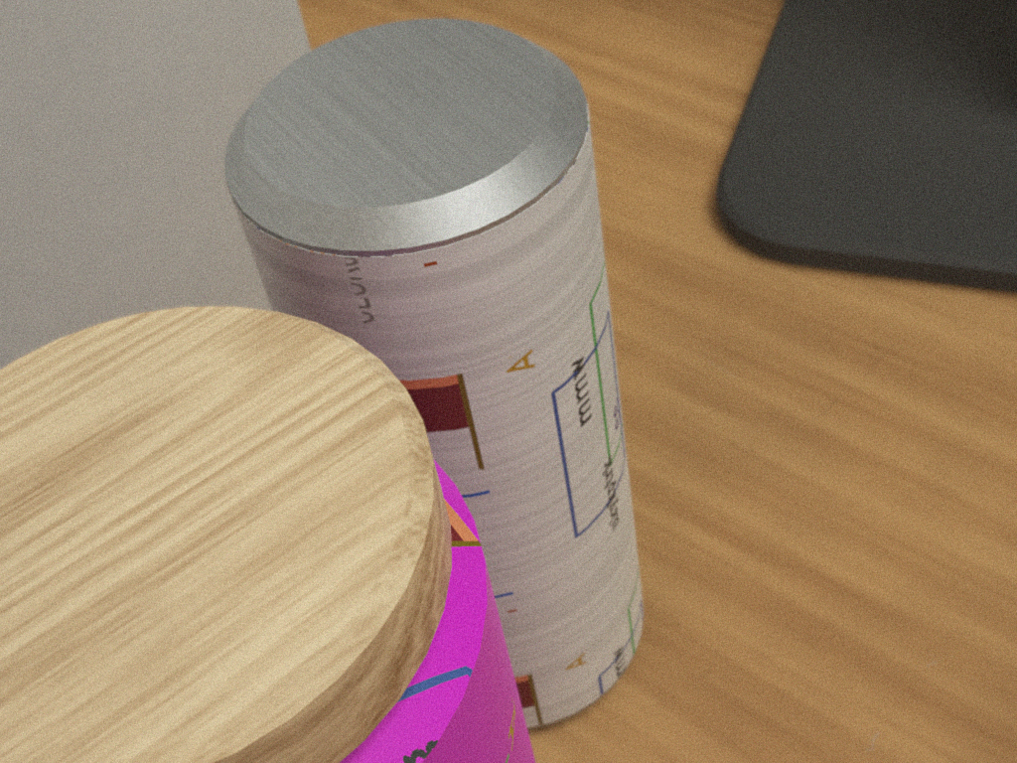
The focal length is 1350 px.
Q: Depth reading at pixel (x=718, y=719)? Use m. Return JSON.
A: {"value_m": 0.267}
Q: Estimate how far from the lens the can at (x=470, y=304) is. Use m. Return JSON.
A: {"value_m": 0.185}
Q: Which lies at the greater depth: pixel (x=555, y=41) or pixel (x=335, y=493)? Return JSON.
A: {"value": "pixel (x=555, y=41)"}
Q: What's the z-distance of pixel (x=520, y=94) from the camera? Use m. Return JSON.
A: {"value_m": 0.189}
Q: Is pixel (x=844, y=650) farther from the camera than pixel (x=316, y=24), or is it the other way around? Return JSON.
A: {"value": "pixel (x=316, y=24)"}
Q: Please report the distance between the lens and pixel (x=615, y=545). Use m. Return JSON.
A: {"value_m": 0.245}
